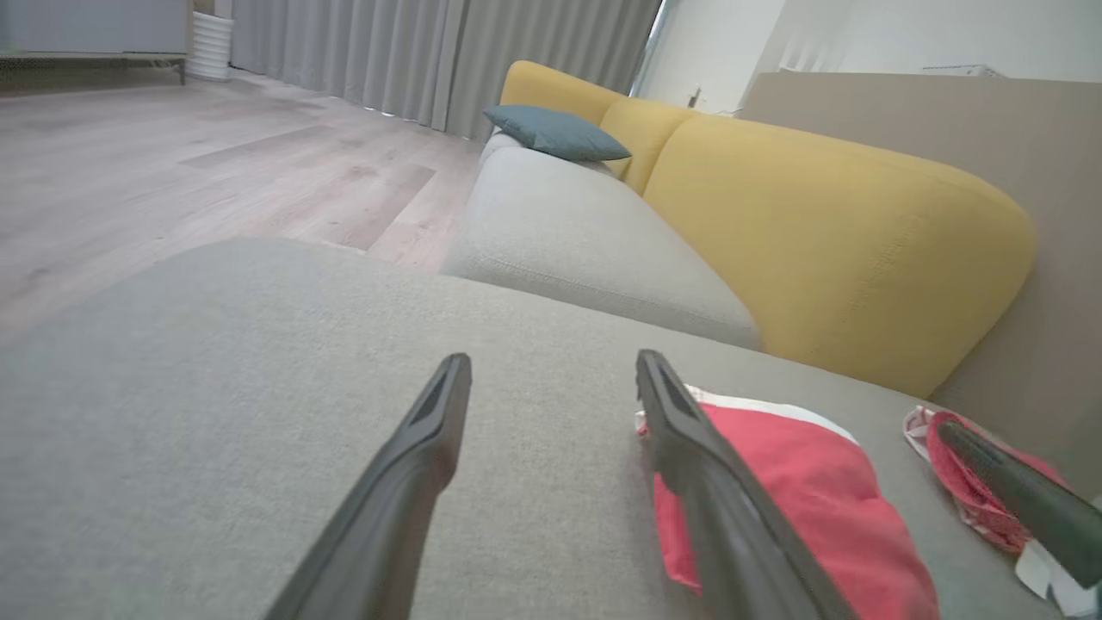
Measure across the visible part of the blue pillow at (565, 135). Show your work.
Real size ~ 66.3 cm
Opposite edges: (484, 110), (630, 156)
Size in the image = sqrt((630 - 484)**2 + (156 - 110)**2) = 153 px
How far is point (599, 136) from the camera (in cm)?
175.3
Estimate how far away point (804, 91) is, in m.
1.359
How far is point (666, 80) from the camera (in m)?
2.680
